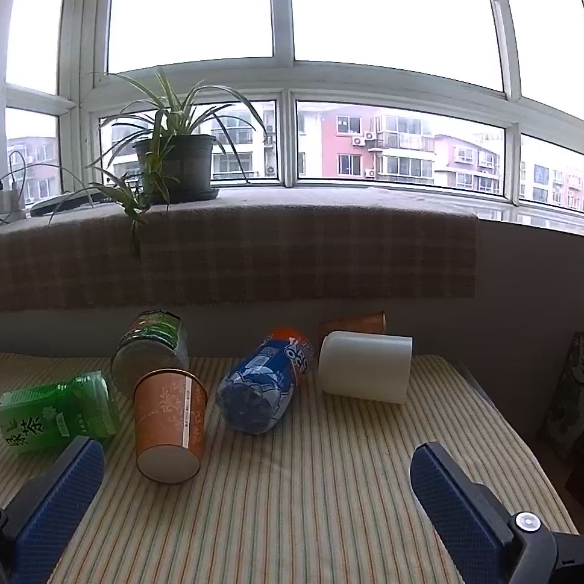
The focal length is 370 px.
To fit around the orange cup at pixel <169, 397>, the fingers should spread 5.7 centimeters.
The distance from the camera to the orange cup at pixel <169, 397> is 30.5 centimeters.
